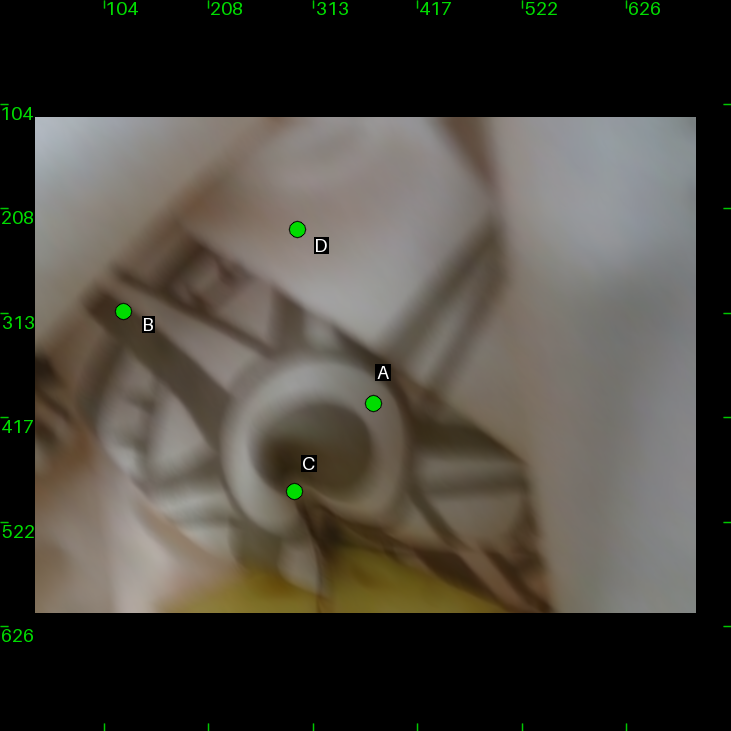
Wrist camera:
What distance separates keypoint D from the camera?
2.5 inches
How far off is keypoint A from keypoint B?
1.2 inches
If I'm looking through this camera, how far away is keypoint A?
2.7 inches
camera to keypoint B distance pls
2.8 inches
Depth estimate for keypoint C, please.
2.9 inches
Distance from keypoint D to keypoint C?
1.2 inches
